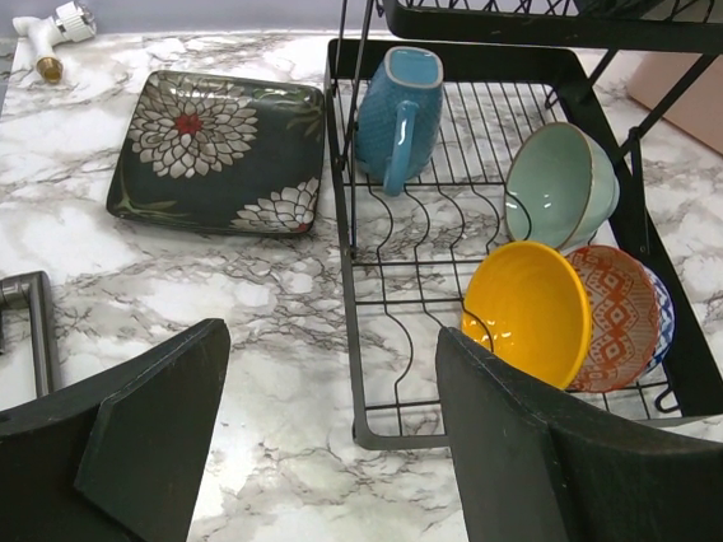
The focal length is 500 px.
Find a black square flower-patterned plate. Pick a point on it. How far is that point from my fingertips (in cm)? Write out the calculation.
Where the fingertips would meet: pixel (318, 340), depth ≈ 14.9 cm
Black square flower-patterned plate: pixel (222, 157), depth ≈ 50.6 cm
Ahead = object depth − fingertip depth = 50.6 − 14.9 = 35.7 cm
Right of the fingertips ≈ -11.3 cm
Down from the fingertips ≈ -14.1 cm
Total distance = √(ahead² + right² + down²) = √(35.7² + (-11.3)² + (-14.1)²) = 40.0 cm
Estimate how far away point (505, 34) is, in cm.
27.9
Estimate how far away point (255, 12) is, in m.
0.606
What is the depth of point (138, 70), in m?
0.564
